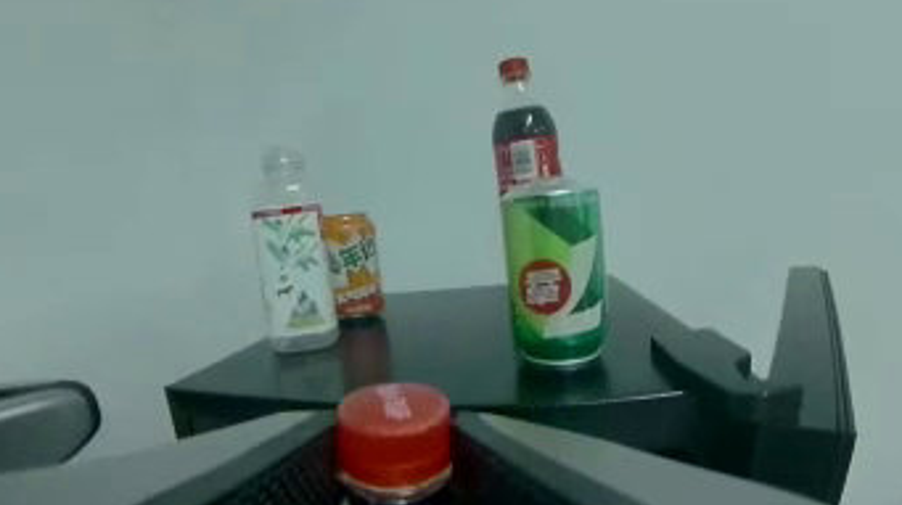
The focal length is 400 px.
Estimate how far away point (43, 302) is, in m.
0.605
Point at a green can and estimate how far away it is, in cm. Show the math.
Position in the image: (551, 218)
Edges: (509, 276), (604, 269)
Span in the image = sqrt((604 - 509)**2 + (276 - 269)**2) = 95 px
Actual span ~ 5.8 cm
Distance = focal length * actual span / span in the image = 400 * 5.8 / 95 = 24.4 cm
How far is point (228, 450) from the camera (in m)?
0.077
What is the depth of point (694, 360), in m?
0.178
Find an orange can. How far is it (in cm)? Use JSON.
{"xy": [350, 236], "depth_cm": 40.7}
